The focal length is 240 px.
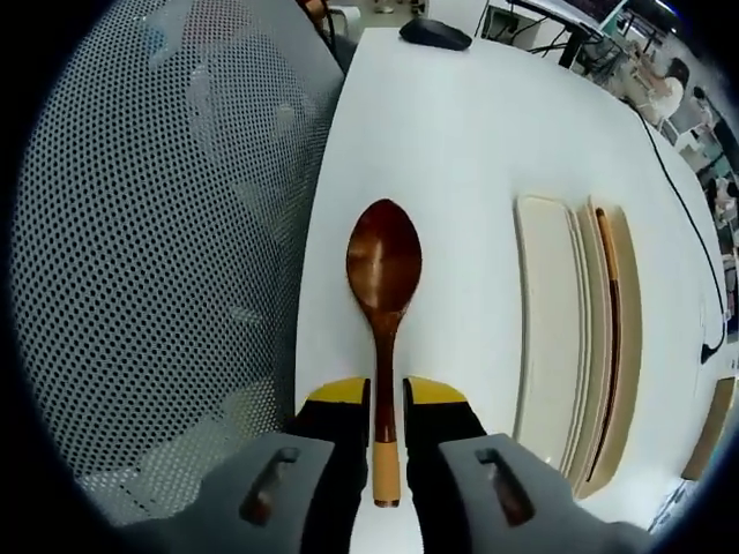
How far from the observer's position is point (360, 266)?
13.0cm

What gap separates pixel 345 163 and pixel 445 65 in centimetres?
19.6

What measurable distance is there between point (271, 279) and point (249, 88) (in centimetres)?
13.2

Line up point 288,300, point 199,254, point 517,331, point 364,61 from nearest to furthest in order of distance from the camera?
1. point 199,254
2. point 517,331
3. point 288,300
4. point 364,61

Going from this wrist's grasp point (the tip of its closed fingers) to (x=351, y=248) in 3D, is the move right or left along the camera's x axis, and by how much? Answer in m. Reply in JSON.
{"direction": "left", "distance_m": 0.028}

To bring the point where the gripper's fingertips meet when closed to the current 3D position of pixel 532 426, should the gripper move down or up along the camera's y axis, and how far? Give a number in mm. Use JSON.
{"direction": "down", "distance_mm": 45}

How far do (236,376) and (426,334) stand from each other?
113 mm

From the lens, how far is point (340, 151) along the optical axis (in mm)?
165

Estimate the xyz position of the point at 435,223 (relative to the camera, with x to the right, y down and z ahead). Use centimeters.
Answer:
(3.3, -2.9, 14.7)

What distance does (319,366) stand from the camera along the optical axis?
126 mm

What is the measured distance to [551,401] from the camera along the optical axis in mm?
113

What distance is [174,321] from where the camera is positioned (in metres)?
0.083

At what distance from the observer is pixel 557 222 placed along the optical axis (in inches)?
5.74

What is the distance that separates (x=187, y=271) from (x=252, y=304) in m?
0.046

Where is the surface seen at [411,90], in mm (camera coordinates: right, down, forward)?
(28, -171, 186)

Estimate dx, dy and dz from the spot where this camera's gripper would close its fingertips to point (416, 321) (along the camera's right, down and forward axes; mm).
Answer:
(8, -27, 4)

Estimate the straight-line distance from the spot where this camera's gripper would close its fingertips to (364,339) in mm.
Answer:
27

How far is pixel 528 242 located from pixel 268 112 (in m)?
0.198

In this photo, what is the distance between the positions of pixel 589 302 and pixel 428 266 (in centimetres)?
12.4

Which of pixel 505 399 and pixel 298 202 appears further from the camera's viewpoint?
pixel 298 202

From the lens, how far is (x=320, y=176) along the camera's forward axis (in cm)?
15.9

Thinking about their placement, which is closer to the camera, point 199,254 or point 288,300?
point 199,254

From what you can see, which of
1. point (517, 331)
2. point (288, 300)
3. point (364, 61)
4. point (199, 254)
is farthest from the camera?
point (364, 61)

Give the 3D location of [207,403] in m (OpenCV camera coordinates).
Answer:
(-0.095, 0.073, 0.093)

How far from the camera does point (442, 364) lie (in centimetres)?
12.5

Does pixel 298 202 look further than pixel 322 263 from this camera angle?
Yes

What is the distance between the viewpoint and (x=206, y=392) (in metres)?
0.093
